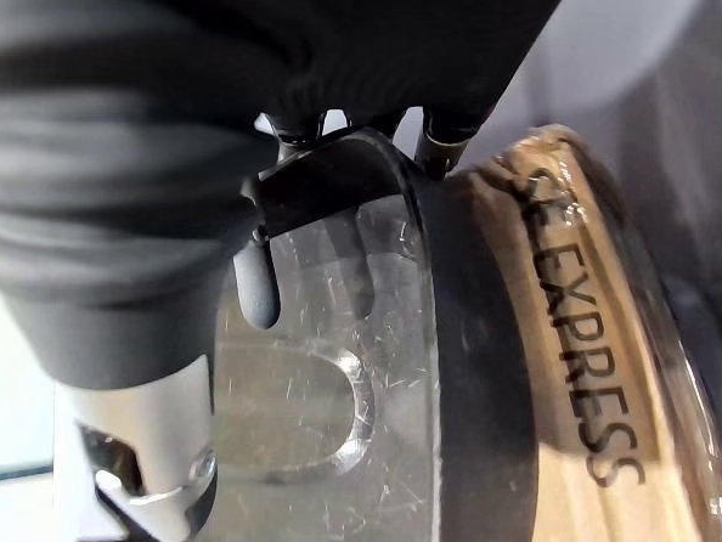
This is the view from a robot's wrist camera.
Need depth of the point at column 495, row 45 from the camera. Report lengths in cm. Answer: 7 centimeters
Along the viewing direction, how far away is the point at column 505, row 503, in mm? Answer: 92 millimeters
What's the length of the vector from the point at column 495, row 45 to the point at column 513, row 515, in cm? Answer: 10 centimeters
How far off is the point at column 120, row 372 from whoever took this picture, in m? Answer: 0.06 meters
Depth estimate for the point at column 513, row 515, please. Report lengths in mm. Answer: 94 millimeters
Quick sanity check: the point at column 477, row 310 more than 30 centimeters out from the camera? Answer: No
